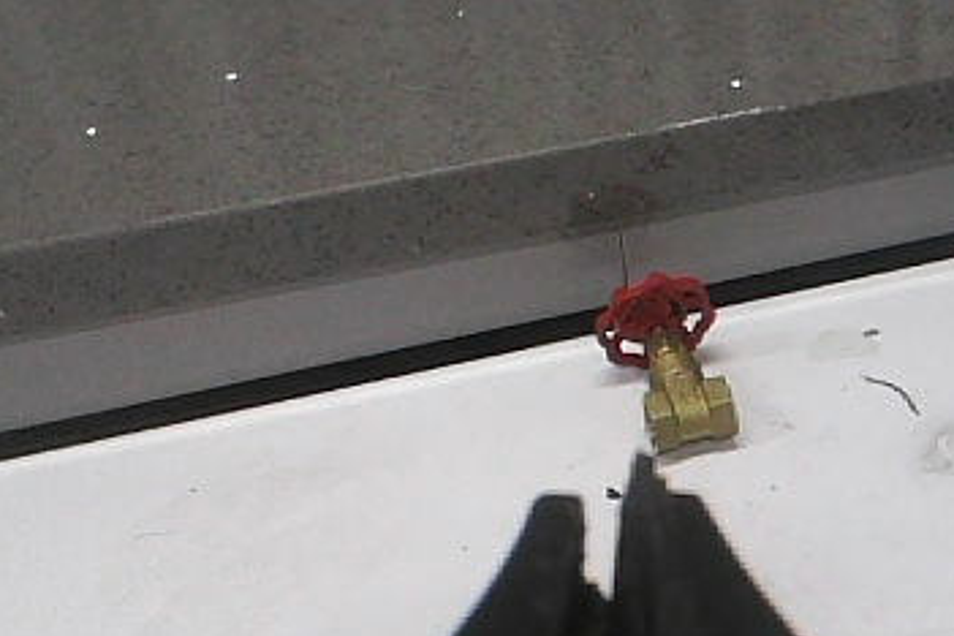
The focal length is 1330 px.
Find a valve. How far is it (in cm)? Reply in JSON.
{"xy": [656, 319], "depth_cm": 55.7}
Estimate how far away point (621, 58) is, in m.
0.64
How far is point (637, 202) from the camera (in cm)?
58.3
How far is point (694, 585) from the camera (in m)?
0.10
